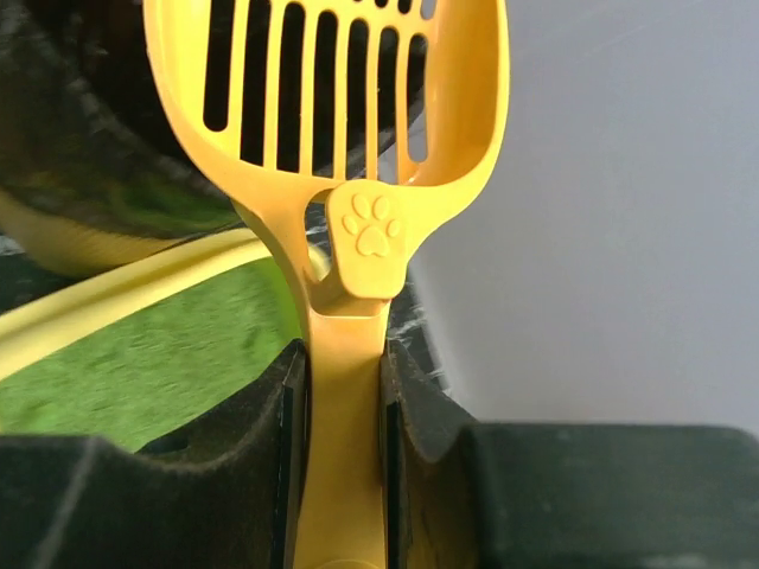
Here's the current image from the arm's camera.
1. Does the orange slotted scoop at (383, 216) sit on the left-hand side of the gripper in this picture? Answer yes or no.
No
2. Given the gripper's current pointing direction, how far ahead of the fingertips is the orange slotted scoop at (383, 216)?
Roughly 6 mm ahead of the tips.
